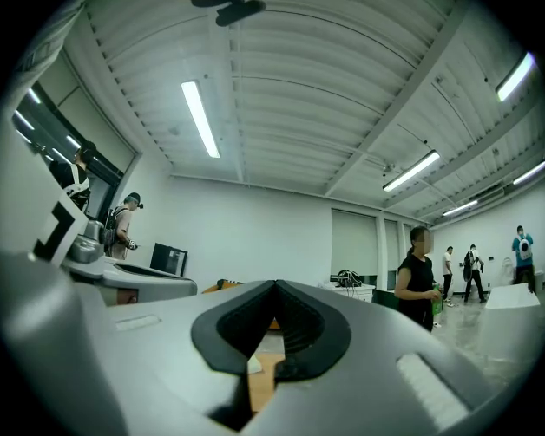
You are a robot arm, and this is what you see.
The spot at (249, 146) lies at roughly 2.04 metres from the camera.
The spot at (331, 281) has a depth from the camera of 2.44 metres.
In this photo, of the spot at (266, 195) and the spot at (246, 273), the one closer to the camera is the spot at (246, 273).
Of the spot at (204, 253) and the spot at (194, 178), the one in front from the camera's view is the spot at (204, 253).
The camera is separated from the spot at (351, 252) by 2.72 metres.
The spot at (246, 273) and the spot at (351, 252) sit about 2.38 metres from each other.
